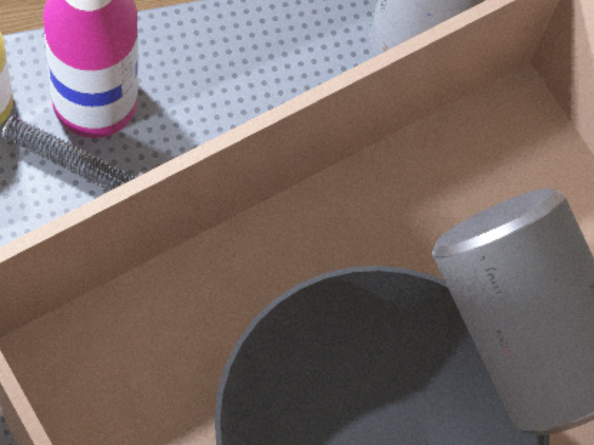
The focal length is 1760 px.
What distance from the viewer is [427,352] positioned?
1.01 metres

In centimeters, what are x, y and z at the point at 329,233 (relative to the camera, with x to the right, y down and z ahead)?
(2.0, 0.7, 105.7)

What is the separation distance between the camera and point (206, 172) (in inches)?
37.89

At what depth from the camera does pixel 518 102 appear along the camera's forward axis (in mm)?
1100

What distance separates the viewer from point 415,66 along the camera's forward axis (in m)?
1.00

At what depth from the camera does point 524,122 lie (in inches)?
43.11

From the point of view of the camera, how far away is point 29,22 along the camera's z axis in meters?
1.84

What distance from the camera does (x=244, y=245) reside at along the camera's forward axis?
1050 mm

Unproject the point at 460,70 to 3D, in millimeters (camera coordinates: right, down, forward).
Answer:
(97, -90, 1049)

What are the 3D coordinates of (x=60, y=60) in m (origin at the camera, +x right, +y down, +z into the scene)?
(-0.133, -0.091, 0.984)

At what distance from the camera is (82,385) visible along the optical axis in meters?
1.01

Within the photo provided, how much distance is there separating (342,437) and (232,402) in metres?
0.08

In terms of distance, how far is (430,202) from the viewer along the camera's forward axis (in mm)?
1070
